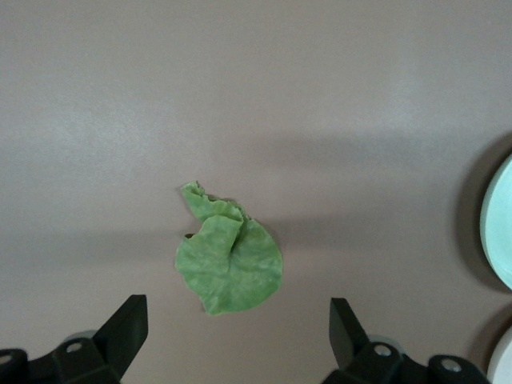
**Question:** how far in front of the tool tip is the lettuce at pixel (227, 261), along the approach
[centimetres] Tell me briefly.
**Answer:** Around 15.2 centimeters forward.

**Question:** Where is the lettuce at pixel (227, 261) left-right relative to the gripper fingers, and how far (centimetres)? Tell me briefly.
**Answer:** 2.2 centimeters left, roughly.

